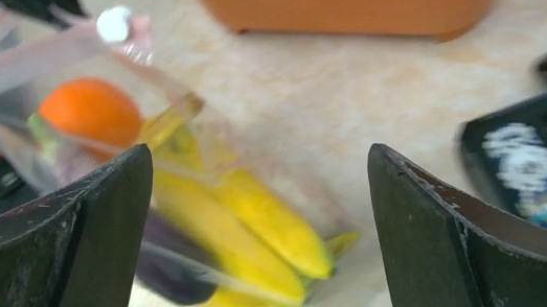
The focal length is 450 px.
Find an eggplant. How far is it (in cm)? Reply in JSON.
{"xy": [175, 262], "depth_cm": 29.0}
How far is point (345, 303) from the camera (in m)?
0.377
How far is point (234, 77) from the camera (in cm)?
55.1
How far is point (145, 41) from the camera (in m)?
0.212
